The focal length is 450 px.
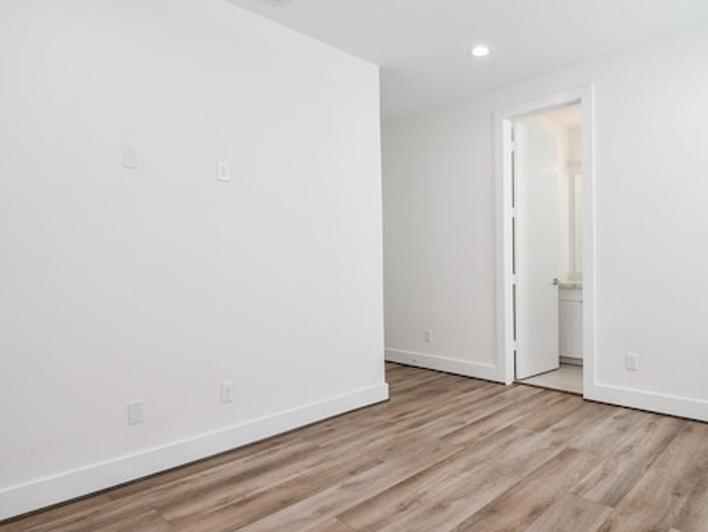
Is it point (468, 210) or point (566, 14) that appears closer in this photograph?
point (566, 14)

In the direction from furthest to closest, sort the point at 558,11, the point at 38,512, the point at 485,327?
the point at 485,327
the point at 558,11
the point at 38,512

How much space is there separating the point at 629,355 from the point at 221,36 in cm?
357

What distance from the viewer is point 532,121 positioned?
4.33 m

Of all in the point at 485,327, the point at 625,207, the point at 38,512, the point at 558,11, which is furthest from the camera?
the point at 485,327

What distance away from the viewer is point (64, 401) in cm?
232

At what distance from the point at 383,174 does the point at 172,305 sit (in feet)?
10.3

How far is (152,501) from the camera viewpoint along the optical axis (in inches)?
89.5

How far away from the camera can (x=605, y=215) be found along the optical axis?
10.8ft

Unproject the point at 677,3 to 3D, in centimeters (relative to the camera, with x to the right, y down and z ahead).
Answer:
(202, -164, 253)

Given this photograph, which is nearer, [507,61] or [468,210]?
[507,61]

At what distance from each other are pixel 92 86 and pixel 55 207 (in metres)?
0.63

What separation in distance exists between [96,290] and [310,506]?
1.48 metres

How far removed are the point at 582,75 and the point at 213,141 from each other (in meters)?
2.85

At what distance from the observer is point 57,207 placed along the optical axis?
2.30 meters

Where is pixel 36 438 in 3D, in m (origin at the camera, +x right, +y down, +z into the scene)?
(-1.43, 0.78, 2.26)

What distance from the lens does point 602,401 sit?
332cm

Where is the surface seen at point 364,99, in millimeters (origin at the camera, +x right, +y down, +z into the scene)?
(102, -1321, 3534)

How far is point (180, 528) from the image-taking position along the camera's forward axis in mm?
2024

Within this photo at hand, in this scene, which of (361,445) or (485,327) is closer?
(361,445)

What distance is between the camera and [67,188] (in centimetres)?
233

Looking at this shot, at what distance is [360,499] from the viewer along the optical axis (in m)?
2.15

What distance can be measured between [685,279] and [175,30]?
3625 mm
